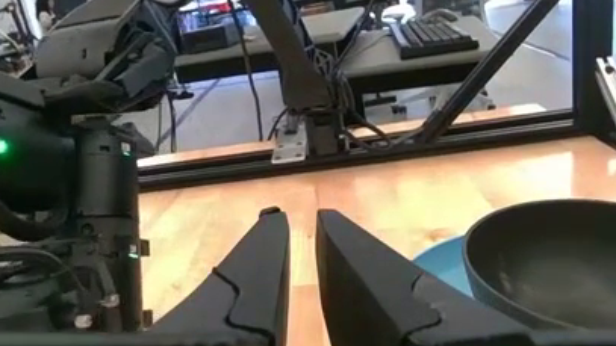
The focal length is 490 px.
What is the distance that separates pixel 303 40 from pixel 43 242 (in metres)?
0.432

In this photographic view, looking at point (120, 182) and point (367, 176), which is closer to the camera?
point (120, 182)

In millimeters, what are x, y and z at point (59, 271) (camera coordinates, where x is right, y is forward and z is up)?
(-114, 217, -45)

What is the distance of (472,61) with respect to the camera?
0.996 m

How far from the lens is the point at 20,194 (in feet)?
0.723

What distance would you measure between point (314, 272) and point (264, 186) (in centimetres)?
24.0

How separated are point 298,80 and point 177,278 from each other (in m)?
0.305

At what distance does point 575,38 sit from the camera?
2.198 feet

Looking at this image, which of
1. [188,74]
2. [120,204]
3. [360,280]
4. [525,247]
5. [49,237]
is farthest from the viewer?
[188,74]

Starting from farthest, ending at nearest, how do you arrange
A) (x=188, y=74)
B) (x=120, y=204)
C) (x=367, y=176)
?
(x=188, y=74), (x=367, y=176), (x=120, y=204)

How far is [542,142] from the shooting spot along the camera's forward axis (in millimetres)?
698

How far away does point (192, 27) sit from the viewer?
115.8 centimetres

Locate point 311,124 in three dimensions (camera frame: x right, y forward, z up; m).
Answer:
(0.002, 0.735, 0.073)

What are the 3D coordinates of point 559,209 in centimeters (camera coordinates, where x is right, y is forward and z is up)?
(18.0, 37.3, -2.6)

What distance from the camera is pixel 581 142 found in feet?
2.227

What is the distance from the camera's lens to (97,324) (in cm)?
22.5

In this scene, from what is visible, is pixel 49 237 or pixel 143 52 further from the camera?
pixel 143 52

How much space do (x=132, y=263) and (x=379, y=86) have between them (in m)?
0.852

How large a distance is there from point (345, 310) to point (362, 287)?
1.1cm

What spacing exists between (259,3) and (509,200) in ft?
1.141

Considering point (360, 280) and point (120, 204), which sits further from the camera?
point (120, 204)

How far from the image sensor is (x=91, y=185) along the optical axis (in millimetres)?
256

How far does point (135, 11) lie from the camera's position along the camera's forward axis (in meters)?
0.293
